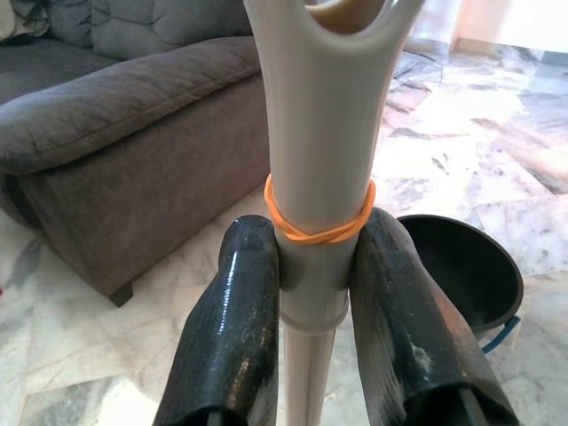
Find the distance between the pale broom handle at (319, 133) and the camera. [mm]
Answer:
Maybe 62 millimeters.
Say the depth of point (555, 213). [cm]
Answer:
Its depth is about 120.7 centimeters.
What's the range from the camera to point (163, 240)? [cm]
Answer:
92.5 centimeters from the camera.
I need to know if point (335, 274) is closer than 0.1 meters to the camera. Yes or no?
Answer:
Yes
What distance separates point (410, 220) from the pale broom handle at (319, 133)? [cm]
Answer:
Somewhere around 76.9 centimeters.
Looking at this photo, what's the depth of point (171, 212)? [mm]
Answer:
Point (171, 212) sits about 894 millimeters away.
